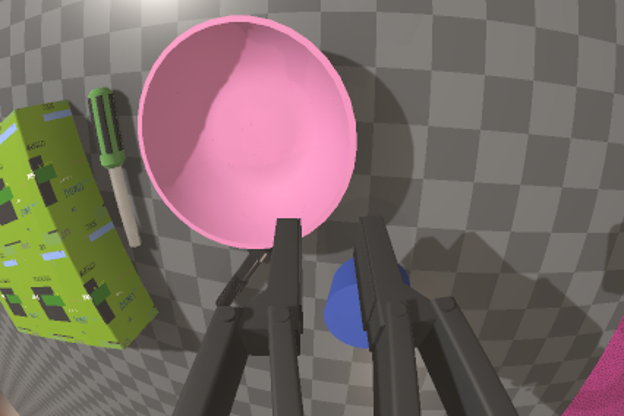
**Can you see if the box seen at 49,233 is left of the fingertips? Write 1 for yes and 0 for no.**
1

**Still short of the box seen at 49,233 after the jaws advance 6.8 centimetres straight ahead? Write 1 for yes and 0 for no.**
0

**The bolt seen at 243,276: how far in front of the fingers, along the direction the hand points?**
approx. 1.2 inches

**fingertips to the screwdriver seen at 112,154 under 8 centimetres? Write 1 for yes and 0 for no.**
0

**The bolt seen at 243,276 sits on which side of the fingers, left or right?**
left

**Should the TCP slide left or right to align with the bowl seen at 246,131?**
left

